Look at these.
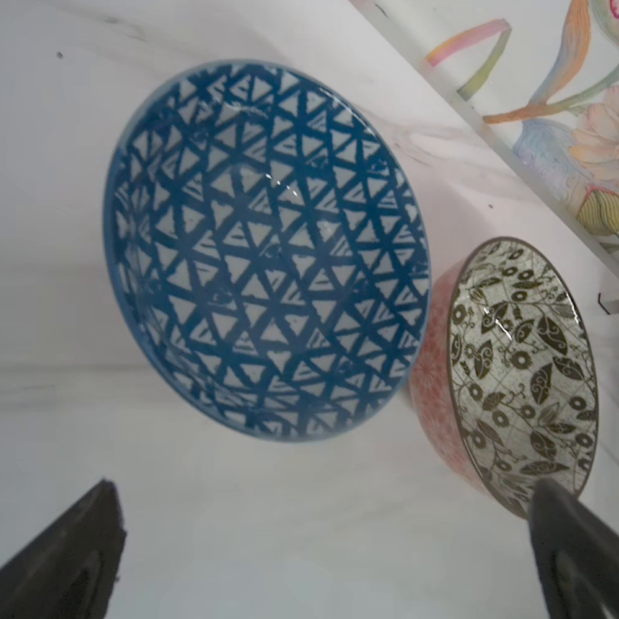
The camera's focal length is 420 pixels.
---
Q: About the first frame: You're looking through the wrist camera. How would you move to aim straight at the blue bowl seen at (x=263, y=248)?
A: Left by 2.6 cm, up by 1.4 cm.
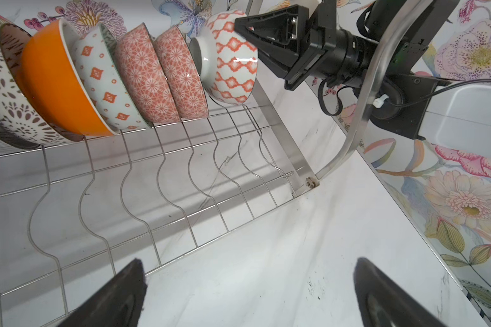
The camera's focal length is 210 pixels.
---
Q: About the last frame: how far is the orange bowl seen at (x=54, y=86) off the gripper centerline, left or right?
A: Left by 15.2 cm.
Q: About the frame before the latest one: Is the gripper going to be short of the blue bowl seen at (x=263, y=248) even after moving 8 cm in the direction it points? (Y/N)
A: Y.
